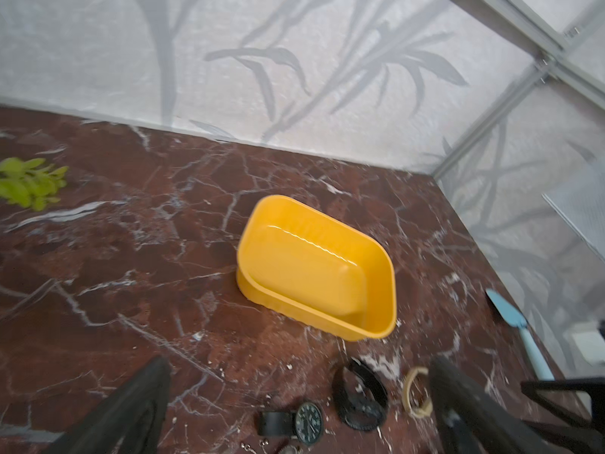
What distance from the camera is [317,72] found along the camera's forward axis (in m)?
0.515

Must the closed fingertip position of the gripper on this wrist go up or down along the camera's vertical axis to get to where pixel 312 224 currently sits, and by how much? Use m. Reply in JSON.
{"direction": "up", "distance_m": 0.054}

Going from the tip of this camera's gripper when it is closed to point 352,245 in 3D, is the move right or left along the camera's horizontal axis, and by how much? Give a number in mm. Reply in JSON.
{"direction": "right", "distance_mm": 90}

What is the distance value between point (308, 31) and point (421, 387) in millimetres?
596

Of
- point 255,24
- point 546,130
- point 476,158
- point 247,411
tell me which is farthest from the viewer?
point 476,158

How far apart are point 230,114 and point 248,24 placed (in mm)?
154

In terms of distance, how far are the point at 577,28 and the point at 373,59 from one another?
1.624ft

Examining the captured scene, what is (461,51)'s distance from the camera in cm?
57.6

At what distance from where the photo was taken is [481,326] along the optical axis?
537mm

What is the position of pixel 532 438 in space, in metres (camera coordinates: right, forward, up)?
(0.055, 0.061, -0.047)

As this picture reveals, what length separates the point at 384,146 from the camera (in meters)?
0.729

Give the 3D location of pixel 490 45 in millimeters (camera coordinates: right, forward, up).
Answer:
(436, 588, 392)

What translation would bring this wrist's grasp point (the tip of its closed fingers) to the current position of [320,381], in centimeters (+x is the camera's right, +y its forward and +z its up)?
(2.5, 25.0, -14.6)

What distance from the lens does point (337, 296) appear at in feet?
1.395

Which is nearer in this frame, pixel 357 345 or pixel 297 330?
pixel 297 330

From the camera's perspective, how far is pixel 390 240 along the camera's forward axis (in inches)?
22.51

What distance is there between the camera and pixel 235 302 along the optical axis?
1.164 ft

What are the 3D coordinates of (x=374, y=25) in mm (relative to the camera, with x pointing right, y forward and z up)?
(138, 483, 359)

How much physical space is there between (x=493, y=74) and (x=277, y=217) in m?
0.673

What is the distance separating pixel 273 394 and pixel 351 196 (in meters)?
0.415

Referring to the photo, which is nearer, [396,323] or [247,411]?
[247,411]

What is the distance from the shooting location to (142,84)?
44.0 cm

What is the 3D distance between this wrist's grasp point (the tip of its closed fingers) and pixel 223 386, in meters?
0.253

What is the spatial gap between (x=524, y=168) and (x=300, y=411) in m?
0.783

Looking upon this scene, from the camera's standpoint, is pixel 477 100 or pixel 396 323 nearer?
pixel 396 323

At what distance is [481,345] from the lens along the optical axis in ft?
1.658

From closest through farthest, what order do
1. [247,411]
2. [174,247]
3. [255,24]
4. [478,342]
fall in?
[247,411], [174,247], [255,24], [478,342]
